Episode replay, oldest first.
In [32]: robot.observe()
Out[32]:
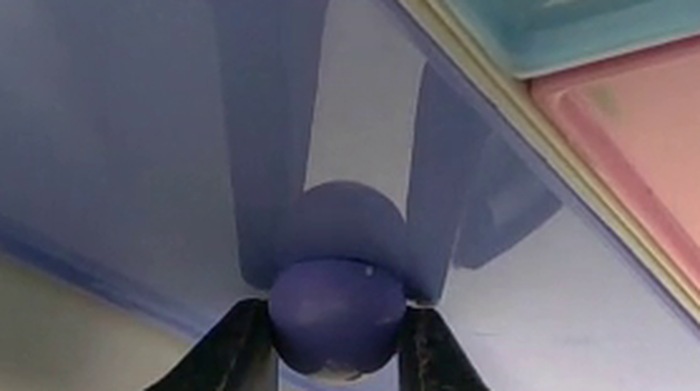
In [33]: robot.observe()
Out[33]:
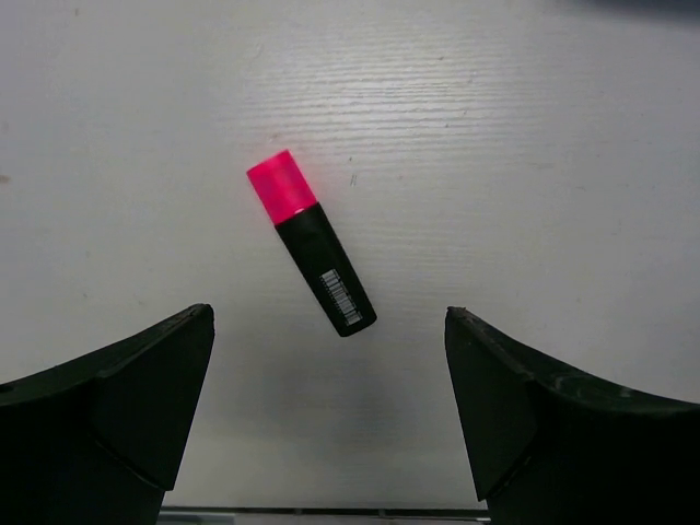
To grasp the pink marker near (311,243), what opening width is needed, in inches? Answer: 1.0
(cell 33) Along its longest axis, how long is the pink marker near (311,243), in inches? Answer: 4.1
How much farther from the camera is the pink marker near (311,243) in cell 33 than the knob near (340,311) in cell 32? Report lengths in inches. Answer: 3.7
